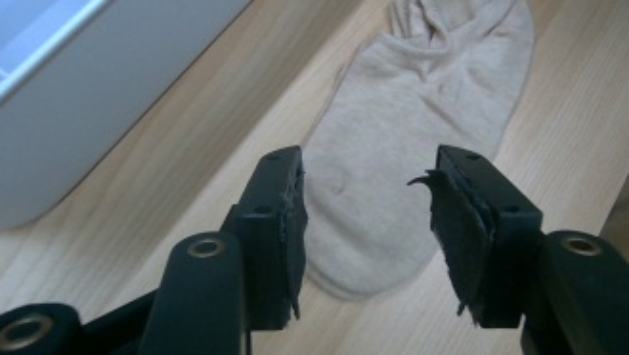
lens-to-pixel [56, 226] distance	185 mm
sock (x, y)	[404, 138]
